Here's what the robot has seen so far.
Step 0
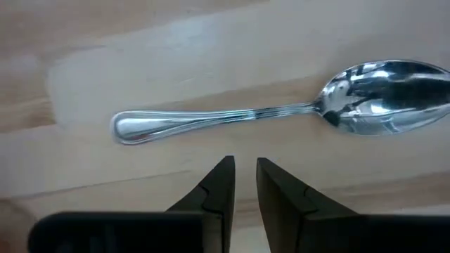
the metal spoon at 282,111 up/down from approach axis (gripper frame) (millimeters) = up 18
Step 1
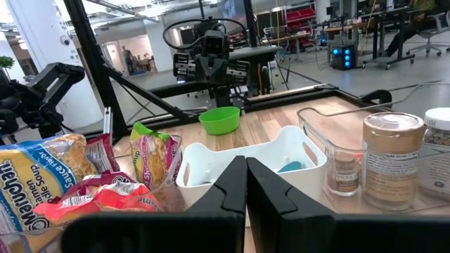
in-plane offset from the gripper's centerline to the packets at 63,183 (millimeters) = left 229 and down 122
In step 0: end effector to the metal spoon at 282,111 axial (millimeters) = 30
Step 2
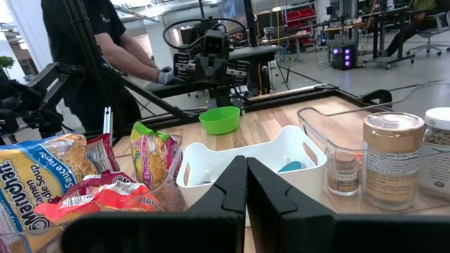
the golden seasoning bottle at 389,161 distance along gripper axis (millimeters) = 137
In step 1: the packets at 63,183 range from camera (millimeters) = 306
